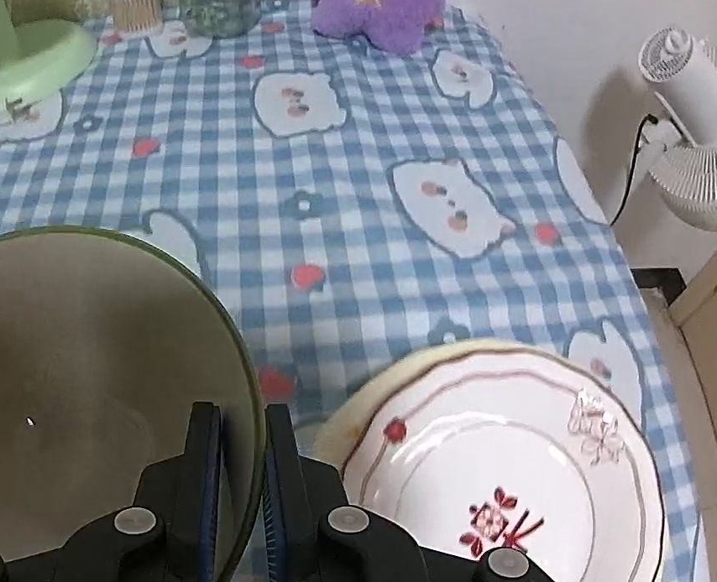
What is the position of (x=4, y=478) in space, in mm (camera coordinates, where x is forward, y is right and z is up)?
(130, -111, -63)

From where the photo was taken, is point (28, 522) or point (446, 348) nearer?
point (28, 522)

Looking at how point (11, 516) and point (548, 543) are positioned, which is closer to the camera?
point (11, 516)

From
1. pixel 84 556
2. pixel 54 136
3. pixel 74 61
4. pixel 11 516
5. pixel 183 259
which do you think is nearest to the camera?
pixel 84 556

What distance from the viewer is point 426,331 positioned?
0.321m

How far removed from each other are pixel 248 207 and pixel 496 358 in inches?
8.09

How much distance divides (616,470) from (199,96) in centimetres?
43.5

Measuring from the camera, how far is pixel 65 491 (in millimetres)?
136

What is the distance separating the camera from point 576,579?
223 millimetres

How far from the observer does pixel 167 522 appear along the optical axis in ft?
0.253

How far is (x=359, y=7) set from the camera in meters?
0.465

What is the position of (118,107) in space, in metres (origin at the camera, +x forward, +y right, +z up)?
(0.412, -0.211, 0.170)

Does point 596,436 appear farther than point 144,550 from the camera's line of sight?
Yes

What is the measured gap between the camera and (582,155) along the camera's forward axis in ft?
2.824

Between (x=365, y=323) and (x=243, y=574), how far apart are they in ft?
0.535

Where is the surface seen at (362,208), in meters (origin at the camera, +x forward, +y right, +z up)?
(0.370, 0.004, 0.059)

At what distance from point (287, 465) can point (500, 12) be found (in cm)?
68.8

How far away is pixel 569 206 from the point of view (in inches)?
15.99

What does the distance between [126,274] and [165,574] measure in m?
0.086

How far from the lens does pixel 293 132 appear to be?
0.411 meters

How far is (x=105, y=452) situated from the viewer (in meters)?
0.142

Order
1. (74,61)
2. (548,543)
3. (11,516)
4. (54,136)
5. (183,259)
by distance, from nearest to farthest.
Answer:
(11,516) < (548,543) < (183,259) < (54,136) < (74,61)

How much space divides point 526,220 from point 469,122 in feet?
0.391
